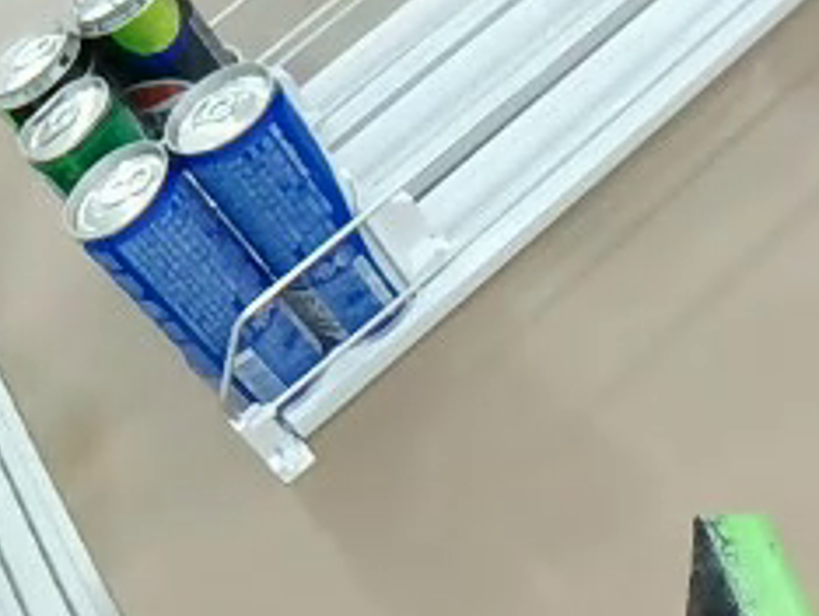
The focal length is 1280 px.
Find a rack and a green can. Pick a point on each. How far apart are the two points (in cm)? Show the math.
Rack: pixel (481, 64), depth: about 68.3 cm
Green can: pixel (85, 120), depth: about 55.6 cm
Offset in the image plane: about 18.9 cm
Depth offset = 68.3 - 55.6 = 12.7 cm
Total distance = sqrt(offset in the image plane^2 + depth offset^2) = sqrt(18.9^2 + 12.7^2) = 22.8 cm
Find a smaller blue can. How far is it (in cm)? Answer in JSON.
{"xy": [138, 215], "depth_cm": 49.1}
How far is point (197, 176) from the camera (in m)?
0.505
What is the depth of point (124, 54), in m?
0.620
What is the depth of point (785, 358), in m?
0.479
